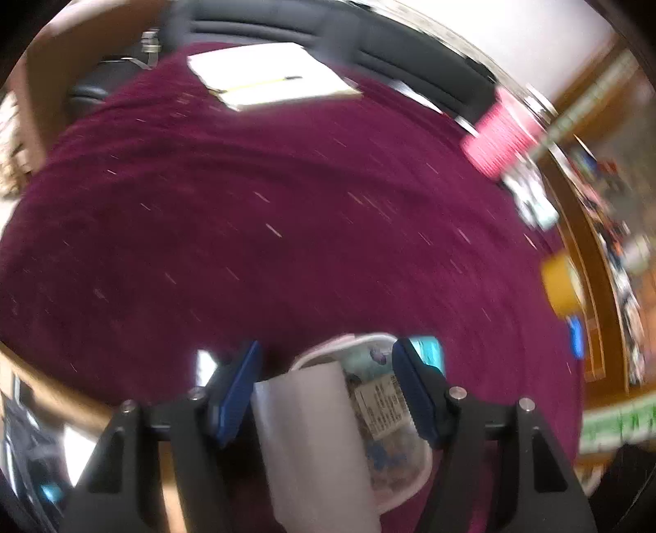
Point <171, 268> from point <272, 349>, distance? Give it in cm. No need to be exact. Just the number.
8
Camera distance of point <306, 312>? Give it in cm. No need to be exact. Just the number.
16
Need depth of point <272, 349> from the camera. Give it in cm. No need to be exact. Just the number.
14
What distance separates point <171, 268> from the camera? Give it in cm. No need to be exact. Just the number.
13
